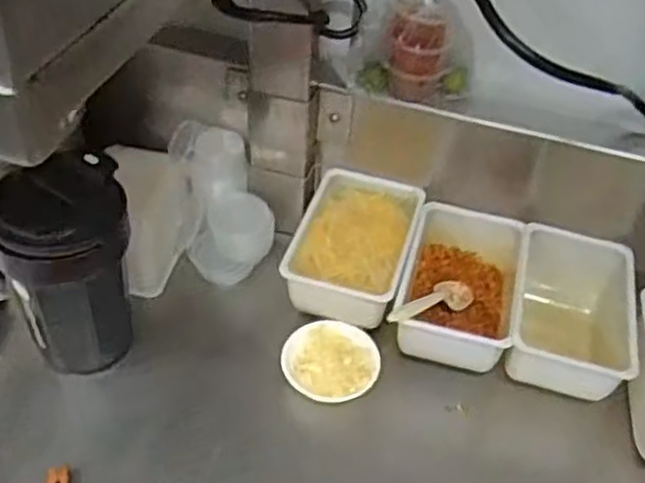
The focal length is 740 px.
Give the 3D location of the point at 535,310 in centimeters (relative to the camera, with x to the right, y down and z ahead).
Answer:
(18.4, 6.0, 63.4)

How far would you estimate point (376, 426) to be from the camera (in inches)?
21.38

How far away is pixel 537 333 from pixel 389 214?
0.536 ft

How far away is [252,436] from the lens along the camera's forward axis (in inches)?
20.81

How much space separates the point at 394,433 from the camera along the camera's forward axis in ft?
1.78

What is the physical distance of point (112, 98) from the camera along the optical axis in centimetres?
69.0

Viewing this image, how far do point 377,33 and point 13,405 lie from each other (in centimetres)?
38.8

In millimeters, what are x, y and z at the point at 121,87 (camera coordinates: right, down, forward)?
(-186, -143, 692)

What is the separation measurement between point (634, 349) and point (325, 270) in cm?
23.5

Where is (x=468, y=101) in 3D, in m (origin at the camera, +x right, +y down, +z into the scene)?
(0.119, -0.114, 0.596)

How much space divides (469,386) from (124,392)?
26.2cm

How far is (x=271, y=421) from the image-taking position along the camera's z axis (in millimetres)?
537

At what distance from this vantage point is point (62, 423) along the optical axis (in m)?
0.54

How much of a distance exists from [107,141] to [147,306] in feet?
0.53

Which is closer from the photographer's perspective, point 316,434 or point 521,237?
point 316,434

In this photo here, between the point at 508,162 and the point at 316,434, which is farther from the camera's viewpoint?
the point at 508,162

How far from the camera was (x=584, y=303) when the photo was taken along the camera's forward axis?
61.6 cm

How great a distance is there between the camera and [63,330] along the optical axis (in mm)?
541

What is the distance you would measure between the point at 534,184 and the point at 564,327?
130mm

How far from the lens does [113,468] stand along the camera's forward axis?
51.1 centimetres

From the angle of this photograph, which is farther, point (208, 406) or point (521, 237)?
point (521, 237)
